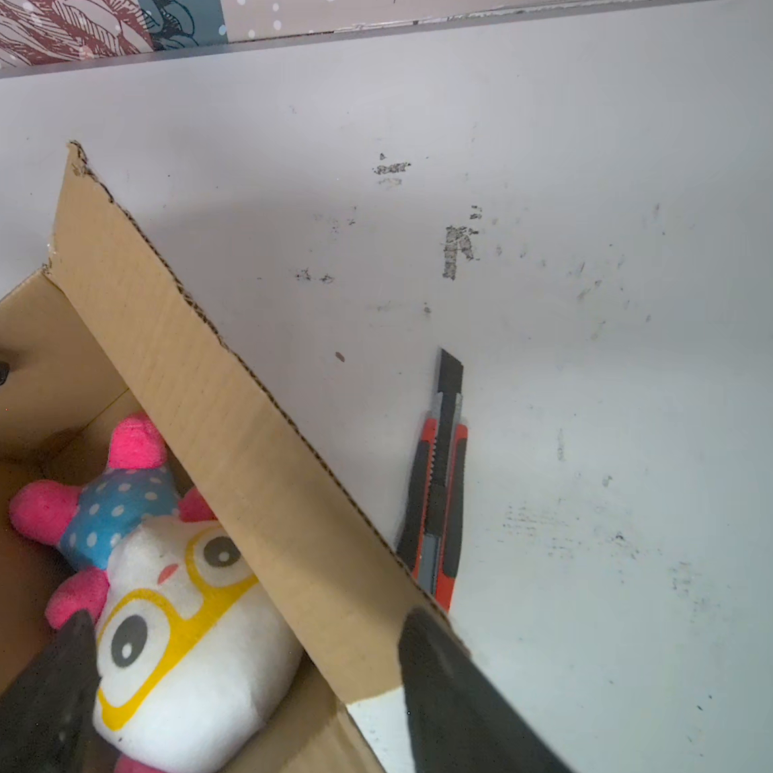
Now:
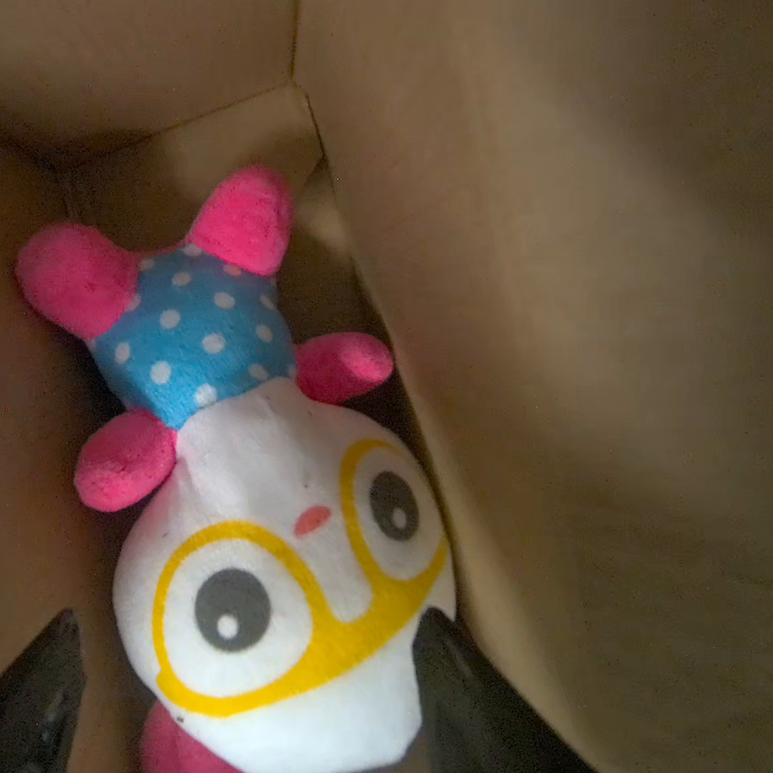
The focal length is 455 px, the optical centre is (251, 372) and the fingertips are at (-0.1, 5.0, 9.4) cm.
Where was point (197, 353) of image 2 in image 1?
[109, 519]
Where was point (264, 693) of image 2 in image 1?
[150, 681]
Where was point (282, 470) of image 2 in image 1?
[149, 554]
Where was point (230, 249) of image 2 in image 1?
[126, 460]
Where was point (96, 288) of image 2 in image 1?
[50, 507]
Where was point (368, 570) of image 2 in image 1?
[200, 586]
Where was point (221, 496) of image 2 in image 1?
[122, 584]
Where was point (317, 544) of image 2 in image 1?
[170, 583]
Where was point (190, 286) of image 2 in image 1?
[105, 487]
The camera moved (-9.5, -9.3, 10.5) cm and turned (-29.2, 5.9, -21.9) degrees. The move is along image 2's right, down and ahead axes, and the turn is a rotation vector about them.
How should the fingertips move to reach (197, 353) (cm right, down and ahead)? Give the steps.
In image 1: (109, 519)
Lens distortion: small
With the camera's turn undone = (109, 519) rotated by (29.2, -5.9, 21.9) degrees = (54, 212)
Shift in x = 54 − 197 = -143 px
Pixels from centre = 54 − 251 = -197 px
Depth = (focal length × move right − pixels from centre × move ahead) ÷ shift = (455 × (-9.5) − (-197) × 10.5) ÷ (-143) = (-4322.5 − (-2068.5)) ÷ (-143) = -2254 ÷ (-143) = 15.8 cm
Right of the camera = (x − centre x) × depth ÷ focal length = (197 − 251) × 15.8 ÷ 455 = -1.9 cm
Down from the camera = (y − centre y) × depth ÷ focal length = (353 − 372) × 15.8 ÷ 455 = -0.7 cm
Offset = (right, down, depth) − fingertips = (-1.9, -0.7, 15.8) − (-0.1, 5.0, 9.4) = (-1.8, -5.7, 6.4) cm
Between the fingers? no
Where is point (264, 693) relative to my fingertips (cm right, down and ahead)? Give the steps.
In image 1: (150, 681)
Lens distortion: small
With the camera's turn undone = (150, 681) rotated by (29.2, -5.9, 21.9) degrees = (64, 363)
Shift in y = 363 − 693 = -330 px
Pixels from centre = 363 − 372 = -9 px
Depth = (focal length × move down − pixels from centre × move ahead) ÷ shift = (455 × (-9.3) − (-9) × 10.5) ÷ (-330) = (-4231.5 − (-94.5)) ÷ (-330) = -4137 ÷ (-330) = 12.5 cm
Right of the camera ≈ 0.4 cm
Down from the camera ≈ 8.3 cm
Offset = (right, down, depth) − fingertips = (0.4, 8.3, 12.5) − (-0.1, 5.0, 9.4) = (0.5, 3.3, 3.1) cm
Between the fingers? no
